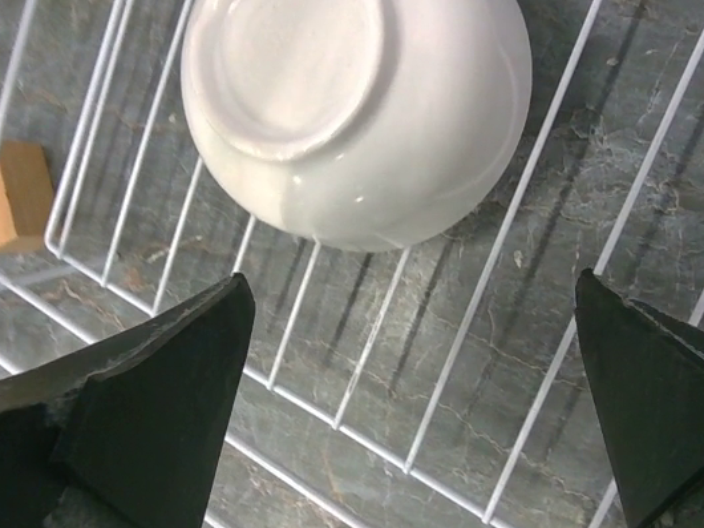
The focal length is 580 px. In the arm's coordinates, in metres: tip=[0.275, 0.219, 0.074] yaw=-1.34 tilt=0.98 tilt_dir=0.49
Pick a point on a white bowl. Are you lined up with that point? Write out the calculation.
White bowl: at (356, 48)
Where the gripper would land if lowered straight down: (475, 276)
Error right in the picture ≈ -0.010 m
Error up in the picture ≈ 0.059 m
Picture right, in the arm's axes = (cos(yaw), sin(yaw)) = (cos(-1.34), sin(-1.34)) = (0.229, -0.973)
Picture up, in the arm's axes = (-sin(yaw), cos(yaw)) = (0.973, 0.229)
Move = error right × picture right + error up × picture up = -0.010 × (0.229, -0.973) + 0.059 × (0.973, 0.229) = (0.055, 0.023) m
New position = tip + move = (0.275, 0.219) + (0.055, 0.023) = (0.330, 0.242) m
Distance to move = √(0.055² + 0.023²) = 0.060 m
Lined up (within 0.02 m)? 0.060 ≥ 0.02, so no
